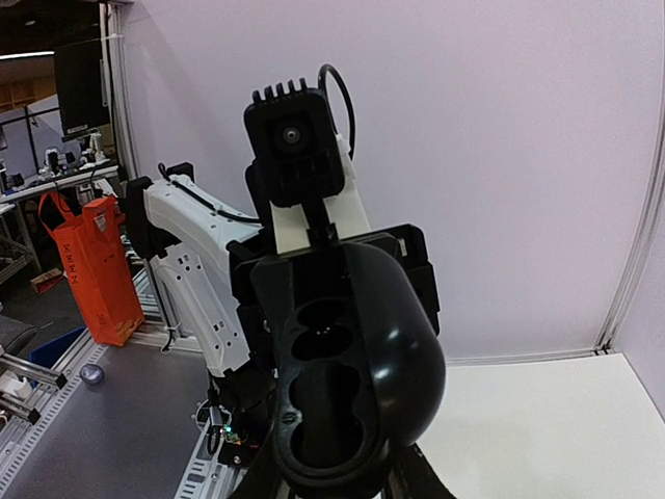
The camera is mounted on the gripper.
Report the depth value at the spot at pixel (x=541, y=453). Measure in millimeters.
442 millimeters
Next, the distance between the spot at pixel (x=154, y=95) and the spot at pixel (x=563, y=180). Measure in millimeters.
747 millimeters
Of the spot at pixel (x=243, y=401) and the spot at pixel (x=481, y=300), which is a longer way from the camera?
the spot at pixel (x=481, y=300)
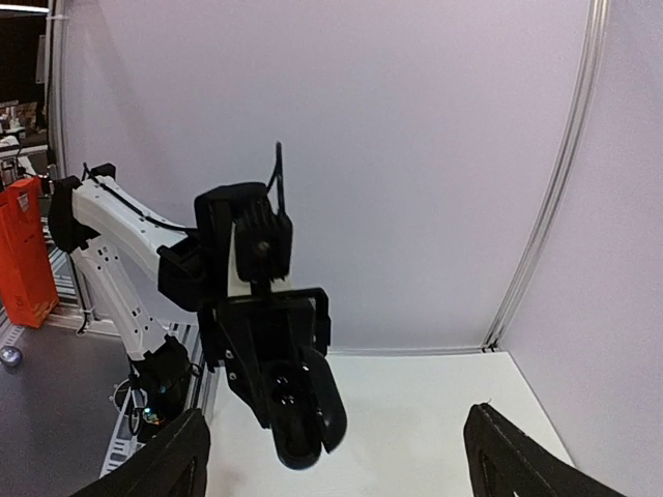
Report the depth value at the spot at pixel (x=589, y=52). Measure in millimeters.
521 millimeters
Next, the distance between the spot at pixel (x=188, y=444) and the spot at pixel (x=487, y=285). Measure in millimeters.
824 millimeters
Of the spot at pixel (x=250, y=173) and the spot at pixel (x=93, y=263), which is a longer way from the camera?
the spot at pixel (x=250, y=173)
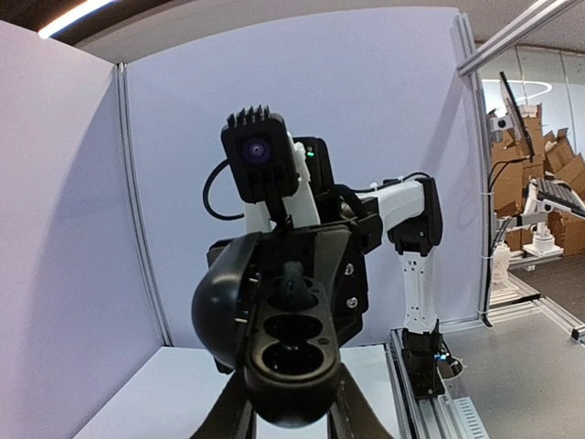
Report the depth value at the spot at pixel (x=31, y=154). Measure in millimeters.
514 millimeters
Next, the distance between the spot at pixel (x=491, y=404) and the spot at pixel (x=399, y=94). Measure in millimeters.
767 millimeters
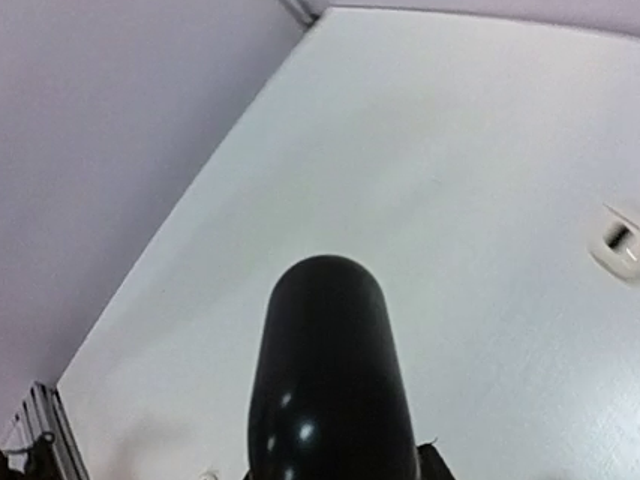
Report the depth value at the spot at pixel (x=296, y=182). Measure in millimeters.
557 millimeters
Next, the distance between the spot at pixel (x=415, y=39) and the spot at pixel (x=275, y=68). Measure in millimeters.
293 millimeters
